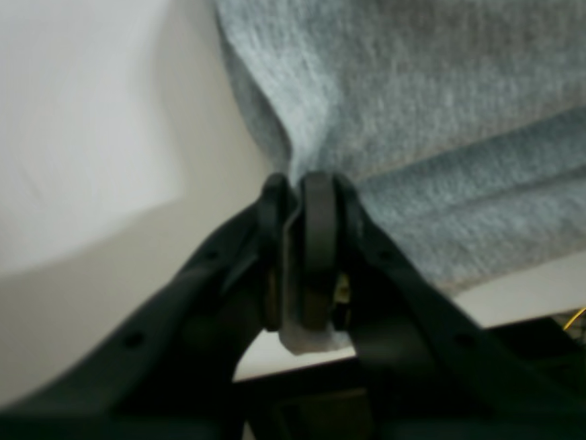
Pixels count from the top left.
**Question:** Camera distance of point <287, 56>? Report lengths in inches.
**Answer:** Approximately 4.4in.

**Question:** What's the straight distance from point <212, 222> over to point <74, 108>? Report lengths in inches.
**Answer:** My estimate is 2.7in.

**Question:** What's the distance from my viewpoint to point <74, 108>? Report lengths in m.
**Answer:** It's 0.142m away.

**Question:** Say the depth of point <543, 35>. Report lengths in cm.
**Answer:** Point <543, 35> sits about 10.9cm away.

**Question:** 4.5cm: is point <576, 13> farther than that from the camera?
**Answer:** yes

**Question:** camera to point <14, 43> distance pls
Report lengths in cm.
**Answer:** Somewhere near 13.9cm.

